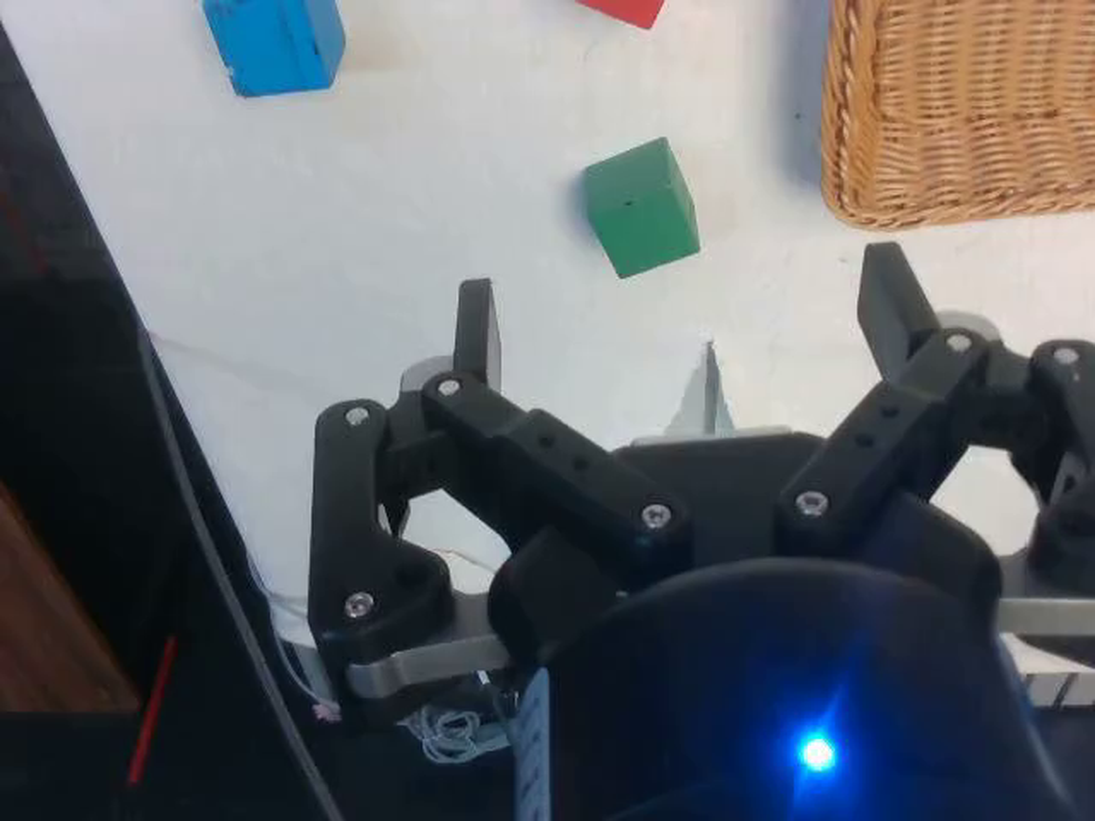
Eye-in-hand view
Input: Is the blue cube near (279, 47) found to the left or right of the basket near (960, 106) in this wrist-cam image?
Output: left
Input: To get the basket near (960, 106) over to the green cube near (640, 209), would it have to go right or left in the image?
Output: left
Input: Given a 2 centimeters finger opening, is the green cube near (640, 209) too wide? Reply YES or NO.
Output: YES.
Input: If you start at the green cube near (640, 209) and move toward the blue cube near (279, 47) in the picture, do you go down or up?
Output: up
